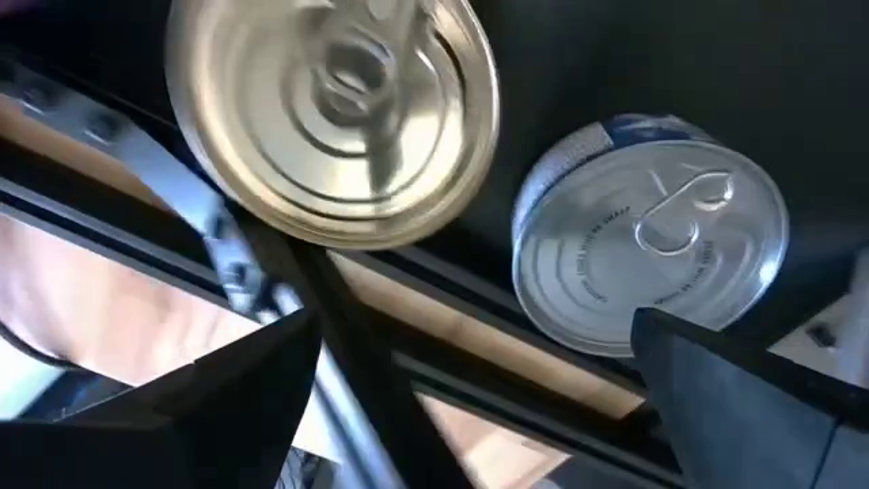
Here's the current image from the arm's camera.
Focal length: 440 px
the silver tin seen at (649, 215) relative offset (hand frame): right: 58 mm, up: 17 mm and forward: 40 mm
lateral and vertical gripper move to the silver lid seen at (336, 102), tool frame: left: 37 mm and up: 52 mm
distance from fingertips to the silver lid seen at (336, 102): 68 mm
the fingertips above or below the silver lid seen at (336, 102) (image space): below
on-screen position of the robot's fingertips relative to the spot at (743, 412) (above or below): above
